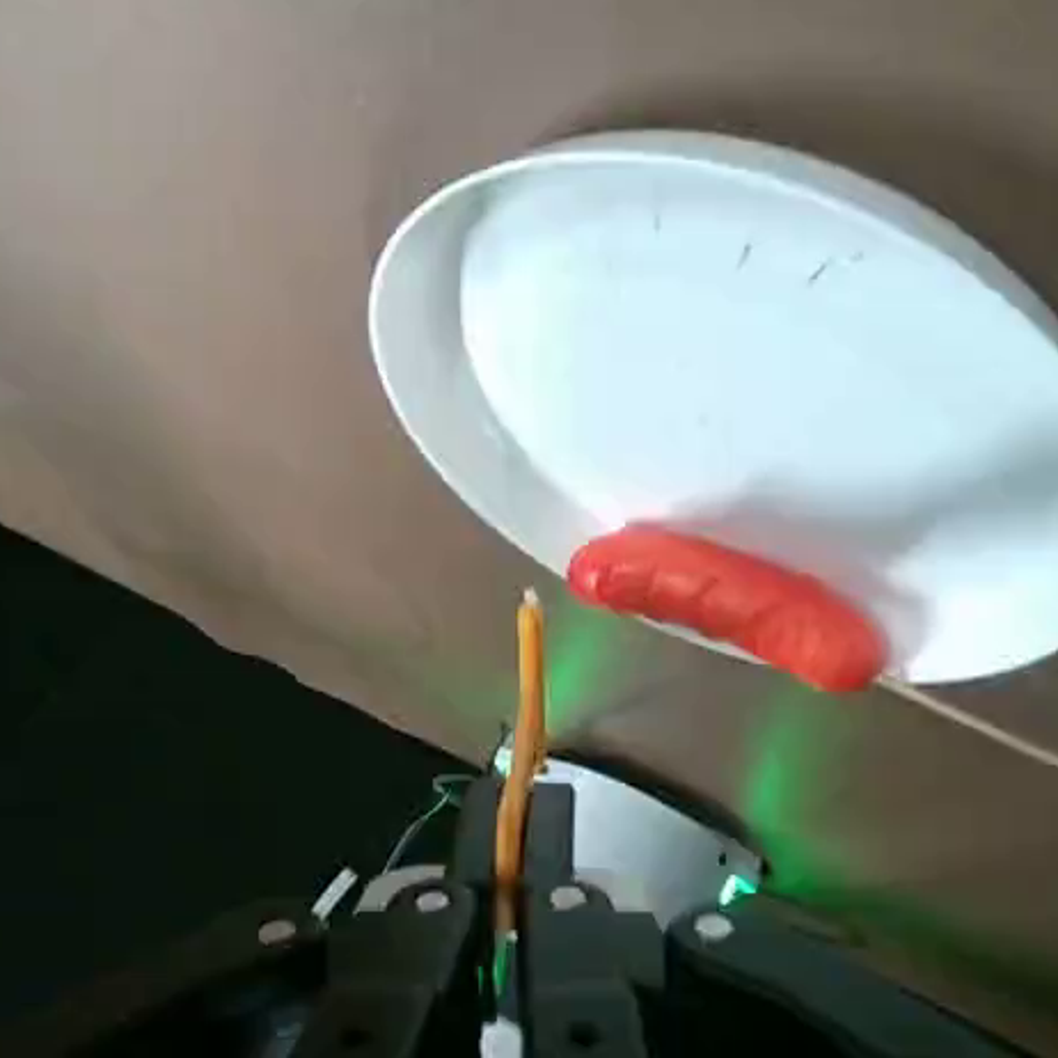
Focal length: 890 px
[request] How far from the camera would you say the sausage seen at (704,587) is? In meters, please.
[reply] 0.257 m from the camera.
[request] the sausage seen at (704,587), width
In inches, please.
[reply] About 1.0 in, judging by the image.
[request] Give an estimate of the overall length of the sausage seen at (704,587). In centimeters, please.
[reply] It's 9.5 cm long.
